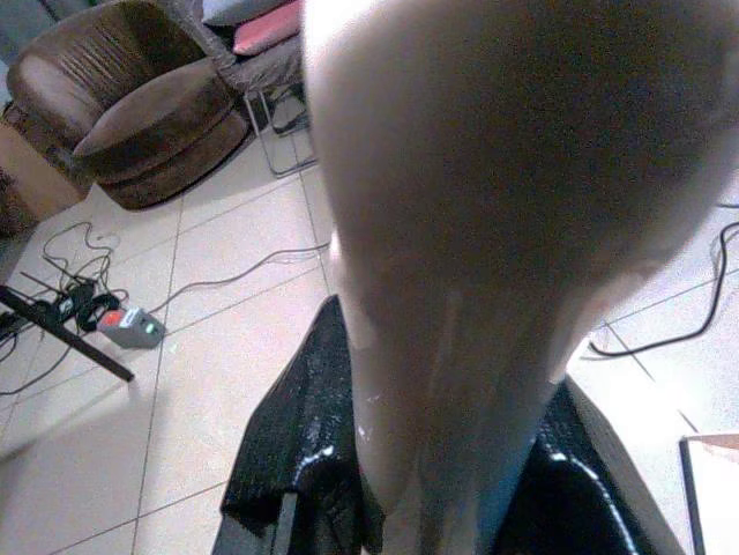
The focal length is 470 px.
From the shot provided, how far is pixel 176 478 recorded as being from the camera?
102.7 centimetres

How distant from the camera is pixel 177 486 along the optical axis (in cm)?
101.2

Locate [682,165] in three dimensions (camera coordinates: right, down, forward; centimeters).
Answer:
(3.7, -1.3, 5.5)

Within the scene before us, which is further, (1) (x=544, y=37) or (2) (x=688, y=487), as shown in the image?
(2) (x=688, y=487)

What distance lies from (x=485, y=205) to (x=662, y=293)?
102.4 cm

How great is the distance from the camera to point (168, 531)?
944mm

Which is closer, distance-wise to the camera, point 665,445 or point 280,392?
point 280,392

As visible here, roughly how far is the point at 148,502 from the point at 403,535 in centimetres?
116.5

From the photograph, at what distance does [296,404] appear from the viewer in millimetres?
61

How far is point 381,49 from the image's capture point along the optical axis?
0.055 metres

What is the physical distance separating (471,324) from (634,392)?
898 millimetres

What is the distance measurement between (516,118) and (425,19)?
0.59 inches

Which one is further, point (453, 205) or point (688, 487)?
point (688, 487)

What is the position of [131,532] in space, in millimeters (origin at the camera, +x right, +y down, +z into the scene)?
(-510, 542, 977)

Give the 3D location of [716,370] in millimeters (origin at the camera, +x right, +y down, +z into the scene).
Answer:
(588, 162, 790)

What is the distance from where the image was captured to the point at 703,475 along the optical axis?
0.699 meters

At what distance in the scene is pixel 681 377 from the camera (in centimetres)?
80.1

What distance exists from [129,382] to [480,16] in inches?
57.61

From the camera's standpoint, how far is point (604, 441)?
0.201 feet

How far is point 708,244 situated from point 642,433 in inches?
17.44

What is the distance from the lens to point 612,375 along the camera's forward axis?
2.772ft
